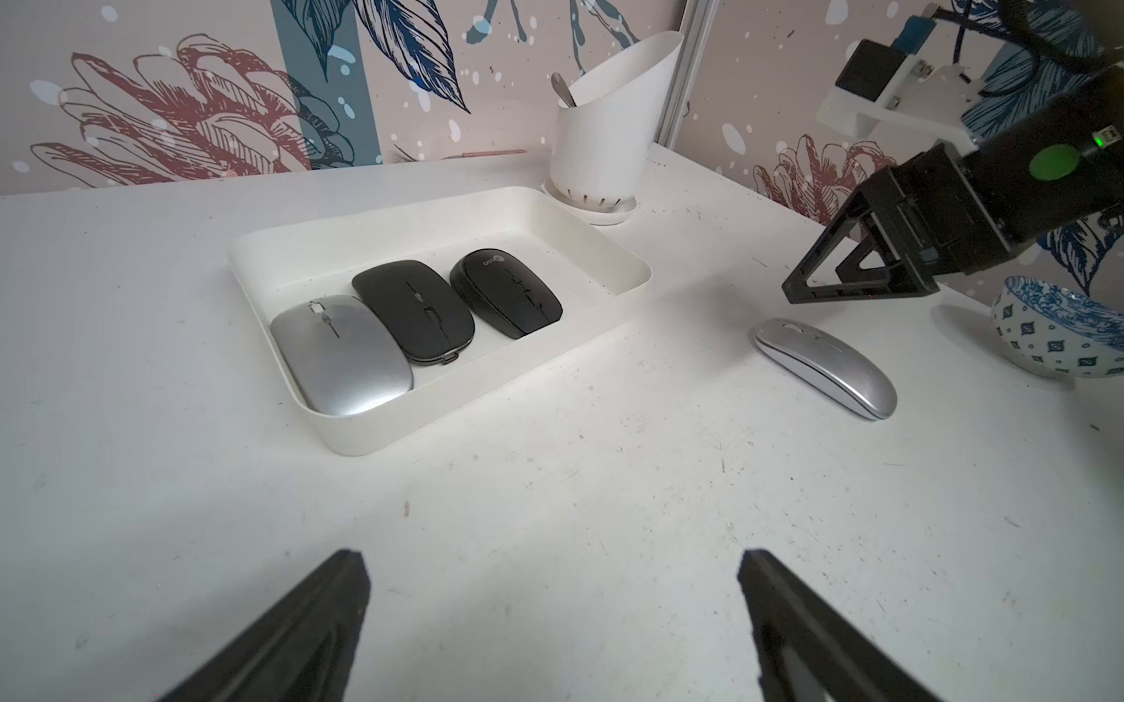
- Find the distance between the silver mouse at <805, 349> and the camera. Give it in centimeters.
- Approx. 32 centimeters.
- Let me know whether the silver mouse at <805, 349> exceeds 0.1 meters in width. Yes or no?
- No.
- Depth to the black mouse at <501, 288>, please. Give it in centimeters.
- Approx. 31 centimeters.
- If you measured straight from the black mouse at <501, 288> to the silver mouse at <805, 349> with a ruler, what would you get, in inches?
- Approx. 10 inches.
